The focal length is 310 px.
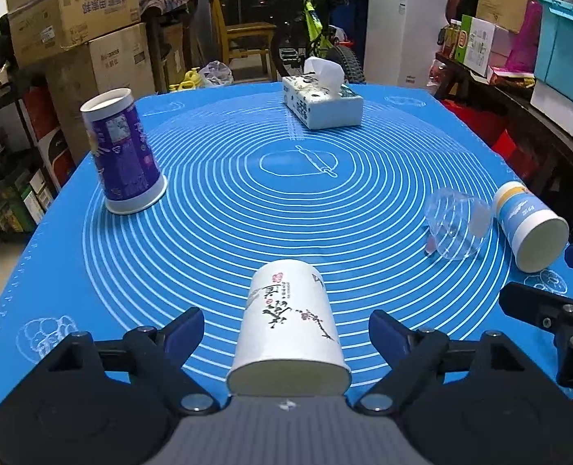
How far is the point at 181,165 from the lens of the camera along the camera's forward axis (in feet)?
1.229

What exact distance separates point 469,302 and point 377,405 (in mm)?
216

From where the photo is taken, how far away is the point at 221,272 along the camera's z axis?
254 mm

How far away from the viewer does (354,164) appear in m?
0.372

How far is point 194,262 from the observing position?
0.261 meters

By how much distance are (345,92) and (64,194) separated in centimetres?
43.6

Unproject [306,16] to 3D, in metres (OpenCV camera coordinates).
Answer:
(0.094, -1.052, 1.218)

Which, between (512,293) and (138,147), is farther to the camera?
(138,147)

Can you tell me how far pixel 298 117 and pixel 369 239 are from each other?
28.0 centimetres

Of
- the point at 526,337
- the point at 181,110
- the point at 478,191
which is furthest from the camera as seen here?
the point at 181,110

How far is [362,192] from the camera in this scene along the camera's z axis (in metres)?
0.331

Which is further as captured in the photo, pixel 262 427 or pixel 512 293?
pixel 512 293

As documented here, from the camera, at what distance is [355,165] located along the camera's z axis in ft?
1.220

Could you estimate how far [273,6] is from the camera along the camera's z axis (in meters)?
2.373

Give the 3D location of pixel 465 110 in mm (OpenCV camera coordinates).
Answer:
(673, -466, 943)

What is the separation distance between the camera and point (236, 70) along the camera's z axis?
2.238m

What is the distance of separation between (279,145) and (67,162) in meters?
1.047

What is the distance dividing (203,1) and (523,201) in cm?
216.8

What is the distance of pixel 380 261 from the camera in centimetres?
25.9

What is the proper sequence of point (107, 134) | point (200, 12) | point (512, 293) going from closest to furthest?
point (512, 293), point (107, 134), point (200, 12)

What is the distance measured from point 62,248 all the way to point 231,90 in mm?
465

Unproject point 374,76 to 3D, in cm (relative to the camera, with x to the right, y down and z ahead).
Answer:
(54.3, -97.4, 167.7)

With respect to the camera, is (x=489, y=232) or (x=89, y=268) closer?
(x=89, y=268)
